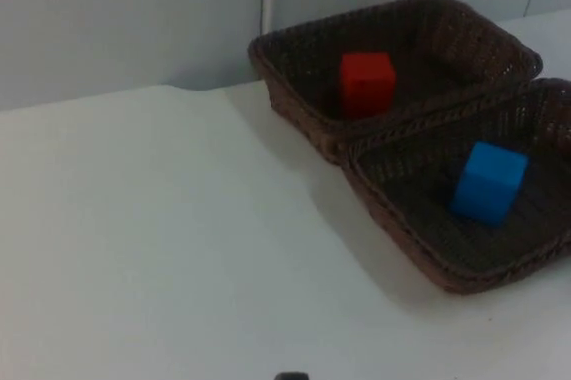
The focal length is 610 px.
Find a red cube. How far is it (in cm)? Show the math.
Pixel: (367, 74)
Endpoints: (341, 86), (394, 84)
Size in the image = √((394 − 341)² + (86 − 84)²) = 53 px
Real size ≈ 5.6 cm
Depth = focal length × real size / size in the image = 610 × 5.6 / 53 = 64.5 cm
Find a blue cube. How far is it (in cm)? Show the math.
Pixel: (491, 177)
Endpoints: (477, 219), (501, 148)
Size in the image = √((501 − 477)² + (219 − 148)²) = 75 px
Real size ≈ 7.0 cm
Depth = focal length × real size / size in the image = 610 × 7.0 / 75 = 56.9 cm
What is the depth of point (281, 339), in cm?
51.7
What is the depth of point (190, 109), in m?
0.727
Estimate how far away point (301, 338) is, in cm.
51.8
